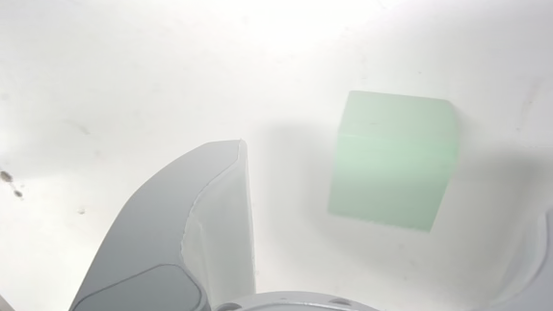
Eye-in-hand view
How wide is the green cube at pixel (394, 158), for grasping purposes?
Approximately 4.1 centimeters.
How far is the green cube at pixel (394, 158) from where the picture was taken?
Approximately 13.6 centimeters.
